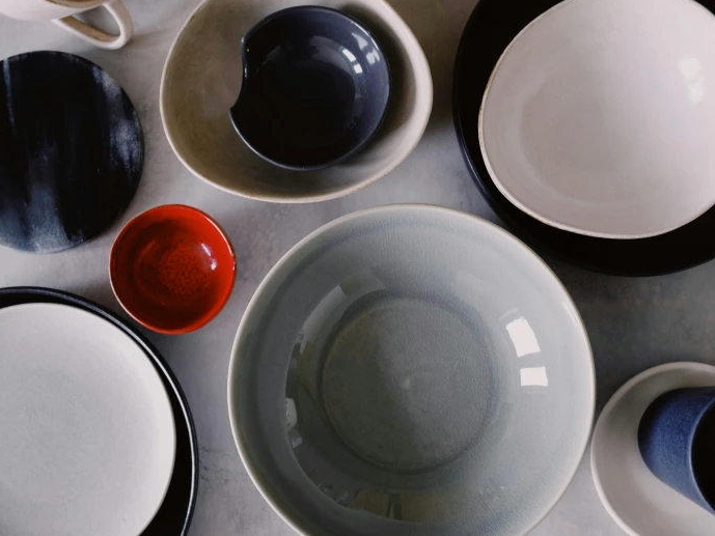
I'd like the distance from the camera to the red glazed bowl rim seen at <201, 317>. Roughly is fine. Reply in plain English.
The camera is separated from the red glazed bowl rim seen at <201, 317> by 60 cm.
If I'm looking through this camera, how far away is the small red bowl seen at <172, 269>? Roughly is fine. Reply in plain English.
Along the camera's viewing axis, the small red bowl seen at <172, 269> is 62 cm out.
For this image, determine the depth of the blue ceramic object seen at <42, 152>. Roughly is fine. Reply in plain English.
The camera's distance to the blue ceramic object seen at <42, 152> comes out to 62 cm.
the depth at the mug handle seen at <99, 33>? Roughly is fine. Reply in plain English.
The mug handle seen at <99, 33> appears at a camera distance of 62 cm.
